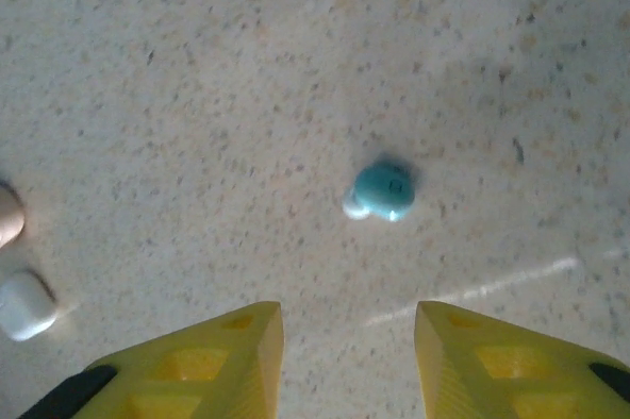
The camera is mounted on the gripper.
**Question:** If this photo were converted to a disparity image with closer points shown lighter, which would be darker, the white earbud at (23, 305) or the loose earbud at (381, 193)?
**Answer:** the white earbud

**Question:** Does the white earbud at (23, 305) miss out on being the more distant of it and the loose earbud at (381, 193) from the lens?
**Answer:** no

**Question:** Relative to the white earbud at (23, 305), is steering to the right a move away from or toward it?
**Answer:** away from

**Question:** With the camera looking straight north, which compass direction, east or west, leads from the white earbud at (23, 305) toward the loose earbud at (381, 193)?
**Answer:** east

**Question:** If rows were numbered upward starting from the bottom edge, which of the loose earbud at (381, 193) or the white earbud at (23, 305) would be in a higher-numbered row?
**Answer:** the loose earbud

